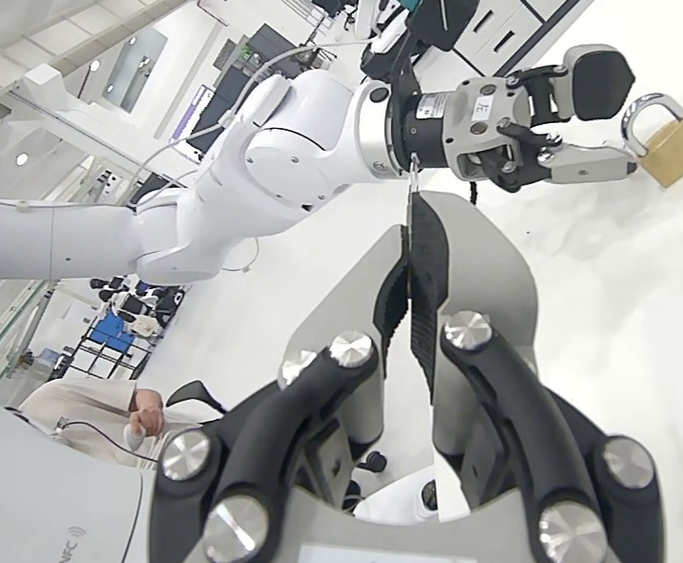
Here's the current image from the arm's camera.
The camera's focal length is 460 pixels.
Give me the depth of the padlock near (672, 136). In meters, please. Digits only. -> 0.258
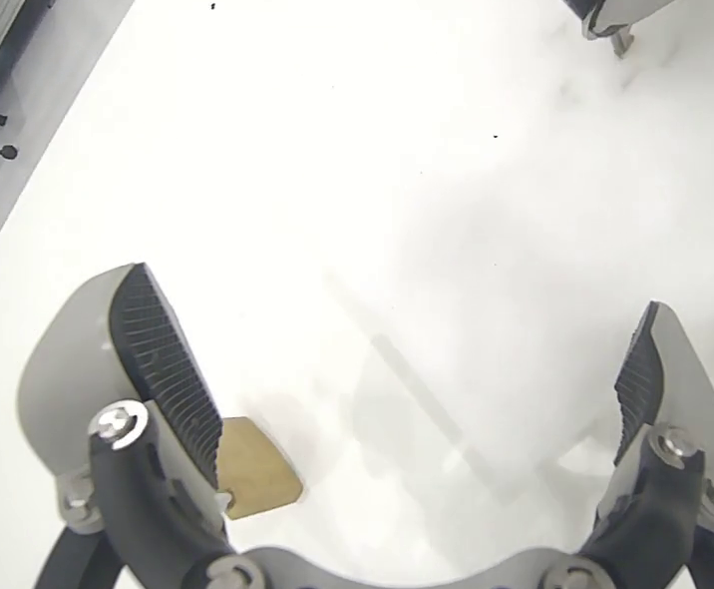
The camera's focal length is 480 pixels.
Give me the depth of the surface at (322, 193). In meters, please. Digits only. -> 0.212
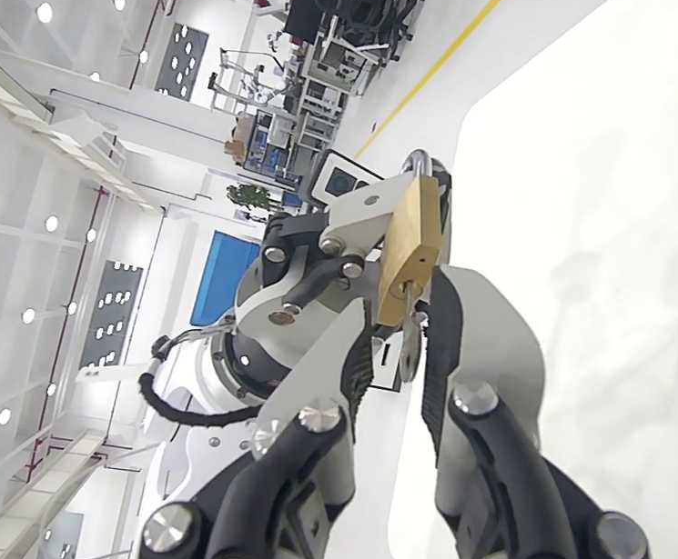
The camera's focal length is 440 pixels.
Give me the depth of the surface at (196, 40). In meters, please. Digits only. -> 6.936
